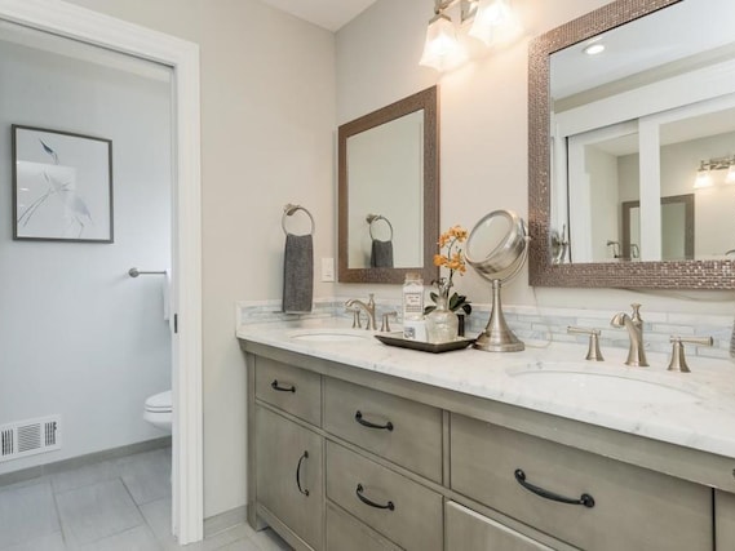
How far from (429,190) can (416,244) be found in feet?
0.79

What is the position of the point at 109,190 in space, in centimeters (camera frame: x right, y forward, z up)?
(-156, 269, 51)

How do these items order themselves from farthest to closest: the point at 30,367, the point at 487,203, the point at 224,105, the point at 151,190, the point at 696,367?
1. the point at 151,190
2. the point at 30,367
3. the point at 224,105
4. the point at 487,203
5. the point at 696,367

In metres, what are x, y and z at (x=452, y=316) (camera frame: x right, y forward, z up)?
(0.29, 1.48, -0.14)

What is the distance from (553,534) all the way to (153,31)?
2141 millimetres

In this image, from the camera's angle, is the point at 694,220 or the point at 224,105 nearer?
the point at 694,220

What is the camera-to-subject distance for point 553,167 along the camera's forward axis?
145 centimetres

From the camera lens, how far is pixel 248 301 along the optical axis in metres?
2.05

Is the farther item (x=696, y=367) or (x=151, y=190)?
(x=151, y=190)

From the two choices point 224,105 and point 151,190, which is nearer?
point 224,105

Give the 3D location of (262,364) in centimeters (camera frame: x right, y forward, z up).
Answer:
(-44, 186, -37)

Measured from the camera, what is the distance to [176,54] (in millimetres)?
1845

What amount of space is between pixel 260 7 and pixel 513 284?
5.72 feet

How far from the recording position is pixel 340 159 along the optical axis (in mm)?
2306

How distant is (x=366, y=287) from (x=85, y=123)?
1.96 m

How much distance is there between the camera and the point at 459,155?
1741 millimetres

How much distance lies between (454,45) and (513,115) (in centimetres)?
38

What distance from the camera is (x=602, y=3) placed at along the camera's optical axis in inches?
52.5

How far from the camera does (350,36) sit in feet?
7.42

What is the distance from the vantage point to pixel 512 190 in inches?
61.4

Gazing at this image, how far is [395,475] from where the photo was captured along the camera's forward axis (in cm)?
119

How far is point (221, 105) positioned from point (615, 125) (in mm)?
1564

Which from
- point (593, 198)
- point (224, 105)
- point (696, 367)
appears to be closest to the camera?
point (696, 367)
